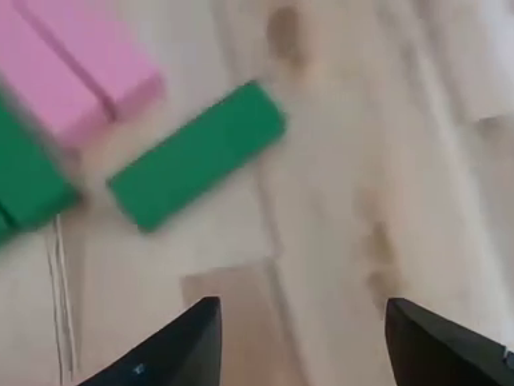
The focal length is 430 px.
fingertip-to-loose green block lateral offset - Left 1.7 inches.
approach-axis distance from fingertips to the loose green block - 3.0 inches.
